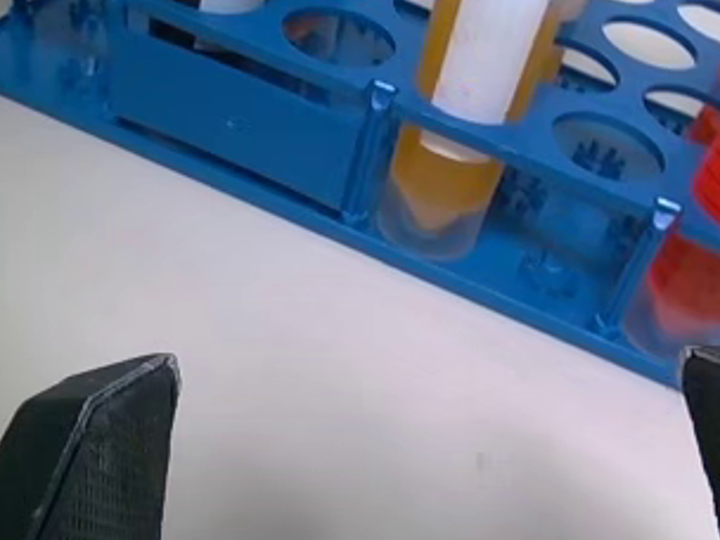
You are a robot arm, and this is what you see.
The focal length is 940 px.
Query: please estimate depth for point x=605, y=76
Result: Approximately 263 millimeters
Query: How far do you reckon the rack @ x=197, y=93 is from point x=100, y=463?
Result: Approximately 172 millimeters
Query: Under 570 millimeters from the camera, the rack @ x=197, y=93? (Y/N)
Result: Y
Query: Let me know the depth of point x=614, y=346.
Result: Approximately 233 millimeters
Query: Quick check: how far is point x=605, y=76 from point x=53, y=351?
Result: Approximately 163 millimeters
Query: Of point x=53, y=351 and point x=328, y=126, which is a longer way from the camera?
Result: Point x=328, y=126
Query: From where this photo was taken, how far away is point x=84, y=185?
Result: Approximately 240 millimeters
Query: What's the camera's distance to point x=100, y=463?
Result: Approximately 77 millimeters
